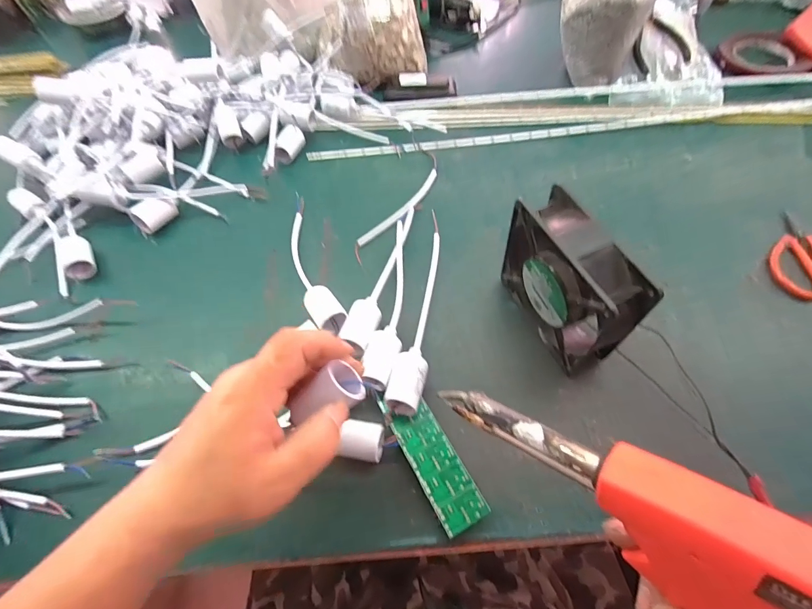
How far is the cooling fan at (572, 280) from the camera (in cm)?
32.4
